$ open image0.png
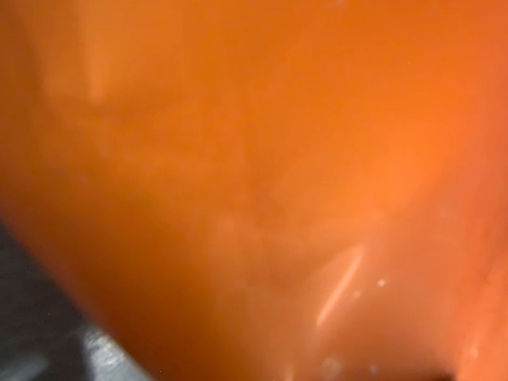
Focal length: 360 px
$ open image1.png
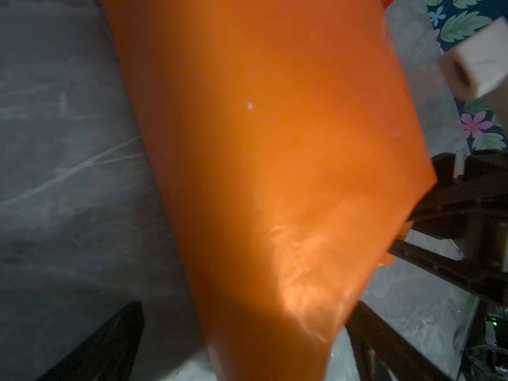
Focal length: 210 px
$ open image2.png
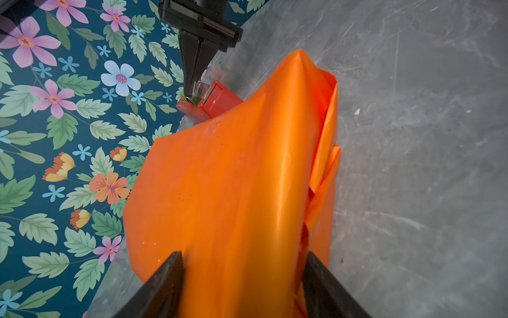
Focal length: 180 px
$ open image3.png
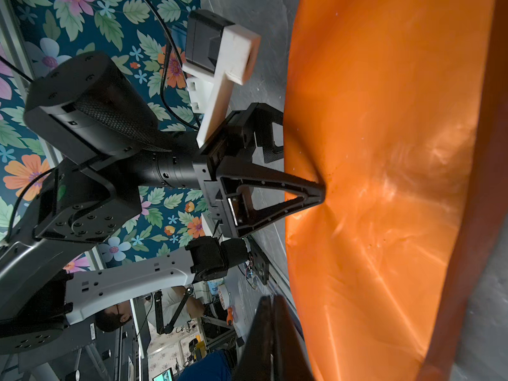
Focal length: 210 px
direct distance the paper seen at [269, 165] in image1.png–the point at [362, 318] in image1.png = 7 cm
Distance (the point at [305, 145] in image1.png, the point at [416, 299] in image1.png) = 29 cm
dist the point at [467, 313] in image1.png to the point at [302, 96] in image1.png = 46 cm
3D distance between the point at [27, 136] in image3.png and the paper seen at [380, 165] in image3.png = 77 cm
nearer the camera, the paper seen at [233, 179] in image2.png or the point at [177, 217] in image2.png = the paper seen at [233, 179] in image2.png
